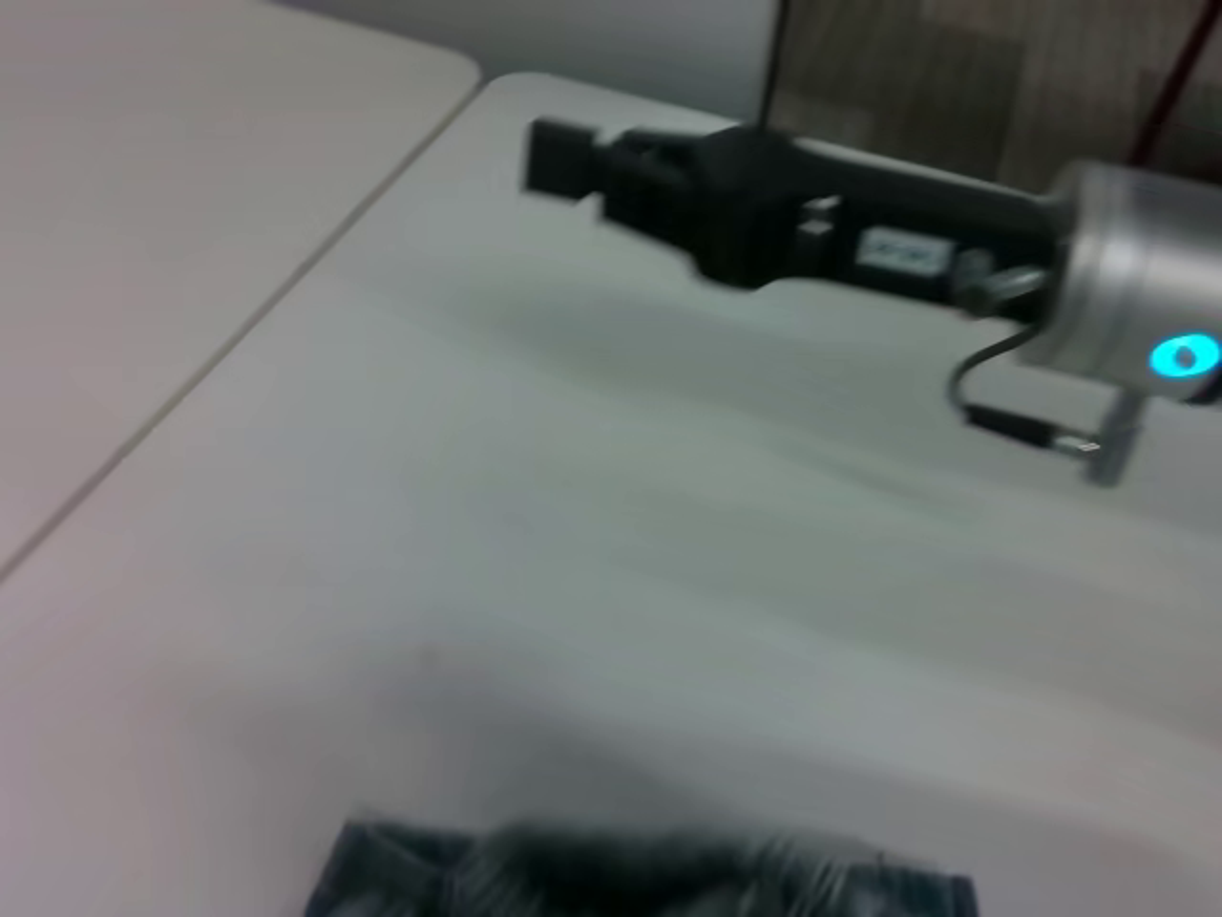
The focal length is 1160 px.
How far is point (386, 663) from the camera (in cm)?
38.3
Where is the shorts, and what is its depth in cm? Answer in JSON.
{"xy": [631, 870], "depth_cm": 33.9}
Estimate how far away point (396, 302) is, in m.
0.512
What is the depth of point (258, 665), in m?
0.380
